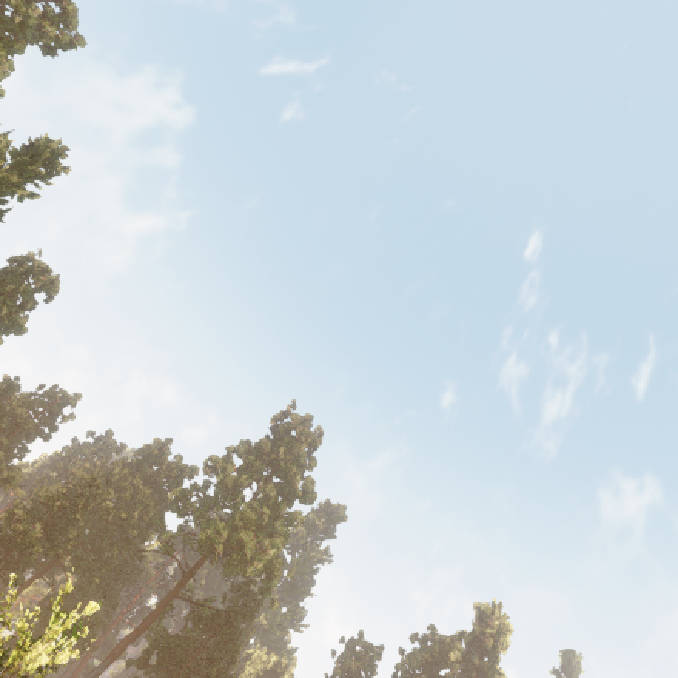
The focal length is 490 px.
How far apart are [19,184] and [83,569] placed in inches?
1700

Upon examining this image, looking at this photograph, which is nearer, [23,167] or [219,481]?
[23,167]

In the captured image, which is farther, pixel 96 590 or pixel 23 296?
pixel 96 590

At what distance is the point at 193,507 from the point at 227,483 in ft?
16.2

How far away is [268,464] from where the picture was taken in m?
68.7

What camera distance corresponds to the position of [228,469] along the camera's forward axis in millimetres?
62477

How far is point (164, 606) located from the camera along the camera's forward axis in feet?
189

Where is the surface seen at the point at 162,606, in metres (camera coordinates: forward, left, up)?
(57.49, 20.96, -32.36)

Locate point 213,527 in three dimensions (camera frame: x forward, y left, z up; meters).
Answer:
(55.77, 14.28, -22.09)

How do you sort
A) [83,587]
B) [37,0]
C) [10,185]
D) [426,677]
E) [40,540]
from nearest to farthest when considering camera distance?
[10,185]
[37,0]
[40,540]
[83,587]
[426,677]

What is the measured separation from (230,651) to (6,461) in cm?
3631

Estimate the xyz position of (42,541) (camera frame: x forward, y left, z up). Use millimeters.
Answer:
(52370, 31394, -21944)

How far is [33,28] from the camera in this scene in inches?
1873

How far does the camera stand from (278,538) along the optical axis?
61958 millimetres

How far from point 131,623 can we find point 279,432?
117 ft

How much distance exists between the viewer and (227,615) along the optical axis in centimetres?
5917

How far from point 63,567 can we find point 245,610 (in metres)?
22.6

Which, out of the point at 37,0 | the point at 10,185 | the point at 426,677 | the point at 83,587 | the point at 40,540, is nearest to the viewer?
the point at 10,185

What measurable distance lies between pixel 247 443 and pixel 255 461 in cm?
522

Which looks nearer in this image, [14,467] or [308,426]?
[14,467]

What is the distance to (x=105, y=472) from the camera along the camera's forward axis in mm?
67152

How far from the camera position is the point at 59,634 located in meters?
26.4

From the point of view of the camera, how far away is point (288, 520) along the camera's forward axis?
66801 millimetres
